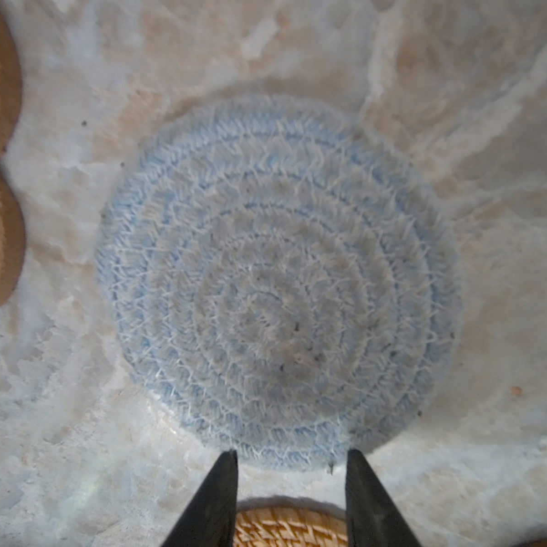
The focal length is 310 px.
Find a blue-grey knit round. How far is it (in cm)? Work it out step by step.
Pixel: (277, 268)
Opposite edges: (146, 145), (416, 415)
Size in the image = √((416 − 146)² + (415 − 145)²) = 382 px
True size ≈ 11.6 cm
Distance = focal length × true size / size in the image = 310 × 11.6 / 382 = 9.4 cm
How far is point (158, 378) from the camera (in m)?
0.114
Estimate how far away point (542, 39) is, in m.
0.074
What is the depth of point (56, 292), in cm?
11.1
